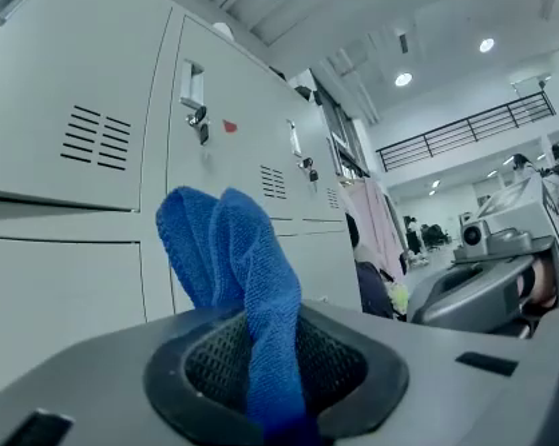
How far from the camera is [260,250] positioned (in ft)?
0.32

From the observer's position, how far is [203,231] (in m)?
0.10

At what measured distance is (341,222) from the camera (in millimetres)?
630

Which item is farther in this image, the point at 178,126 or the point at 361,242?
the point at 361,242

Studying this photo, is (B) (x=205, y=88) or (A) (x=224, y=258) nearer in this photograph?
(A) (x=224, y=258)

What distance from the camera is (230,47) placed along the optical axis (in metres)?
0.36

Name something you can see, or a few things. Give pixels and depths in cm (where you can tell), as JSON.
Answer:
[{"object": "door", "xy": [2, 303]}, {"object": "cloth", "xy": [242, 262], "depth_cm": 9.7}]

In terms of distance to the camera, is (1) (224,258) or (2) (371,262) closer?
(1) (224,258)

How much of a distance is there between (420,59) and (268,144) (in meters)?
5.79

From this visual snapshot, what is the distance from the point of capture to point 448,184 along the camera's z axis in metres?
4.79

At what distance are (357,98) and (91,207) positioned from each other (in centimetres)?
589.2

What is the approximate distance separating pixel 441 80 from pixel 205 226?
22.670 ft

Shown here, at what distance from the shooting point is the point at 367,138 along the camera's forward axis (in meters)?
5.10

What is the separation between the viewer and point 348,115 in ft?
16.41

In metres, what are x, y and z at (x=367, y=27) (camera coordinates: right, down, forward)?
(0.597, -1.252, 0.909)

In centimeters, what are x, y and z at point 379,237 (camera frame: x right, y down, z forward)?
(64.8, 9.9, 125.7)

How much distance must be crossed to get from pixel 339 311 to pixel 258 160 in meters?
0.32

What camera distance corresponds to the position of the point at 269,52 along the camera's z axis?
1263 mm
